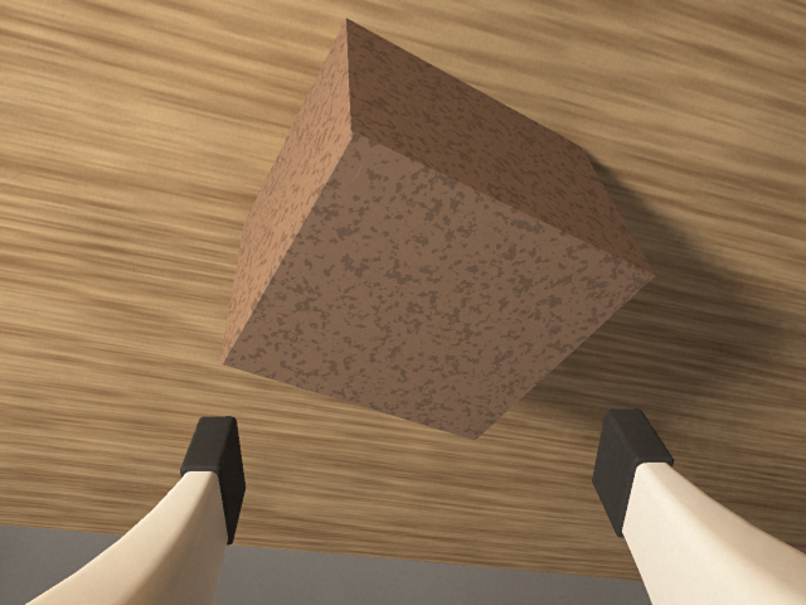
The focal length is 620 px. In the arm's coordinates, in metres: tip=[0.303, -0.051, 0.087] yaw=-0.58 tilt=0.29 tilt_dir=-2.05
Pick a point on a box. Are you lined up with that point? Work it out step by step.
Box: pixel (423, 246)
Where the gripper would land: (401, 295)
Gap right in the picture ≈ 0.005 m
Gap up in the picture ≈ 0.016 m
Picture right, in the arm's axes = (cos(yaw), sin(yaw)) = (cos(-0.58), sin(-0.58)) = (0.836, -0.548)
Picture up, in the arm's axes = (-sin(yaw), cos(yaw)) = (0.548, 0.836)
Move = gap right * picture right + gap up * picture up = 0.005 * (0.836, -0.548) + 0.016 * (0.548, 0.836) = (0.013, 0.011) m
New position = tip + move = (0.303, -0.051) + (0.013, 0.011) = (0.316, -0.040) m
Distance to move = sqrt(0.013^2 + 0.011^2) = 0.017 m
Lined up (within 0.02 m)? 0.017 < 0.02, so yes
